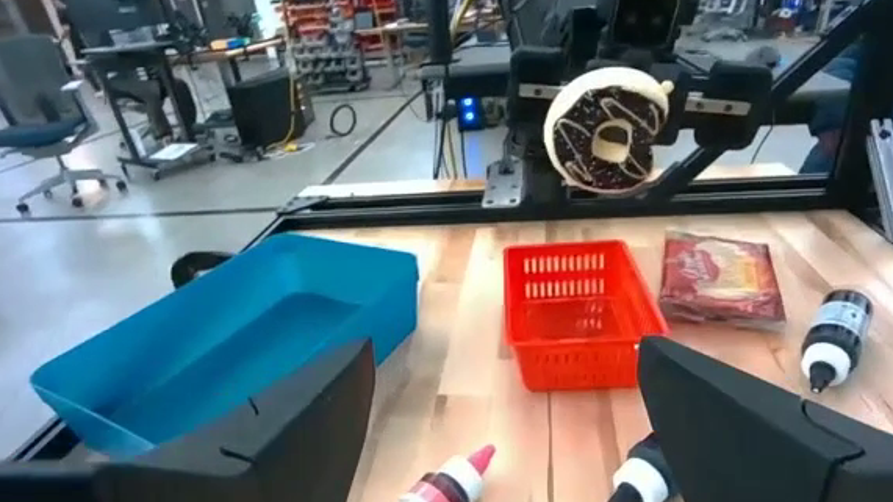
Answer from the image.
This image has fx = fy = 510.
Q1. Give the horizontal offset in the image from the fingertips to the dark bottle near (832, 341). Answer in centimeters. Positive means left.
A1. -25.3

Q2. fingertips to the dark bottle near (832, 341), forward component along the gripper's axis only, in centimeters?
A2. 22.4

Q3. How far must the jaws travel forward to reach the level of the red basket near (582, 310), in centimeters?
A3. 34.0

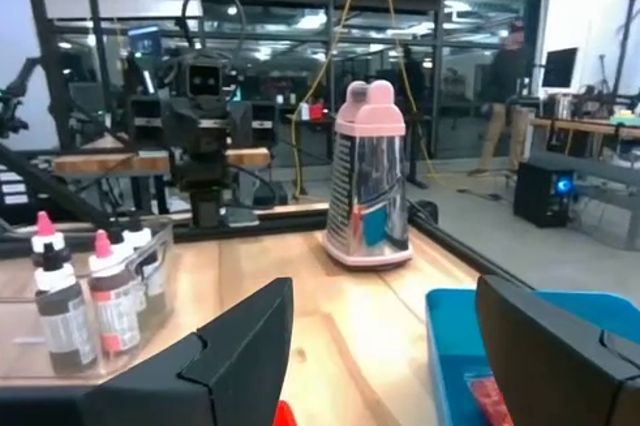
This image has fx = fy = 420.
Q4. Give the horizontal offset in the image from the fingertips to the red-capped squeeze bottle near (46, 236). Answer in centimeters. Positive means left.
A4. 29.6

Q5. fingertips to the red-capped squeeze bottle near (46, 236), forward component along the gripper's axis only, in centimeters?
A5. 26.1

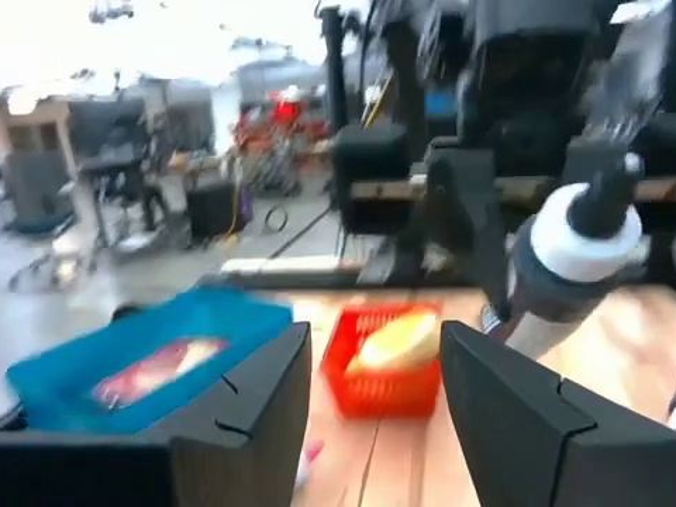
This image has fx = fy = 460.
Q6. Give the horizontal offset in the image from the fingertips to the red basket near (382, 393). Answer in centimeters. Use signs: + is left.
A6. -3.0

Q7. fingertips to the nozzle near (597, 210), forward component along the gripper's axis only, in centimeters?
A7. 2.6

